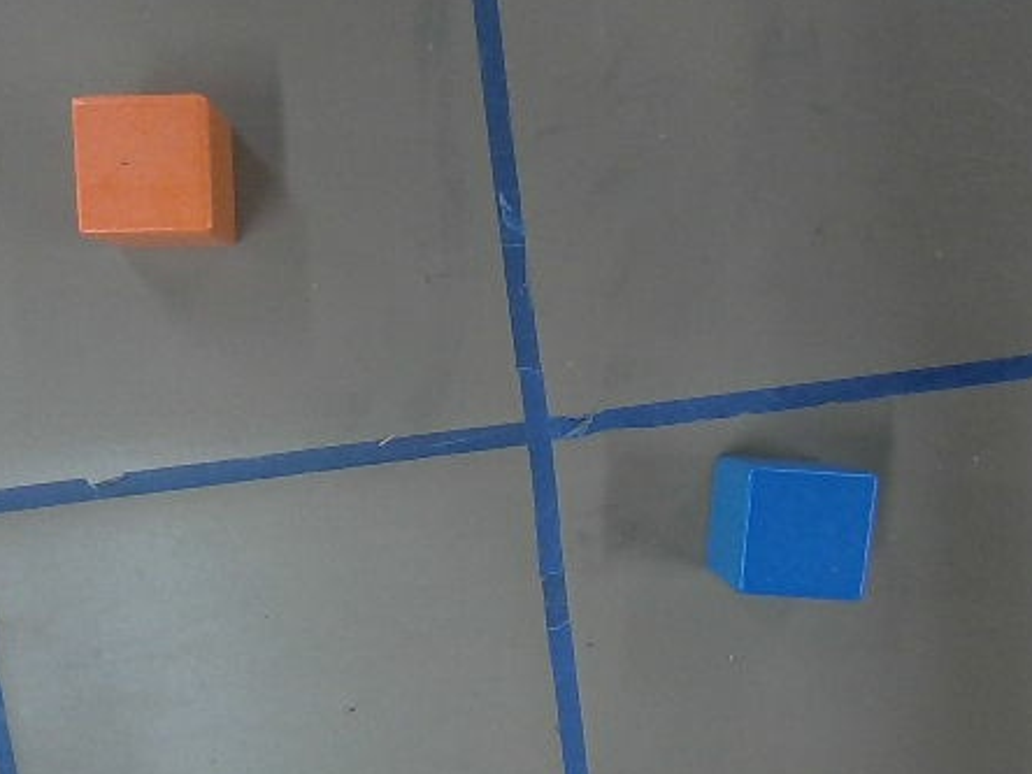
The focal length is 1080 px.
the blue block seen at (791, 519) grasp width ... 59 mm
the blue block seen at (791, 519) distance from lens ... 402 mm
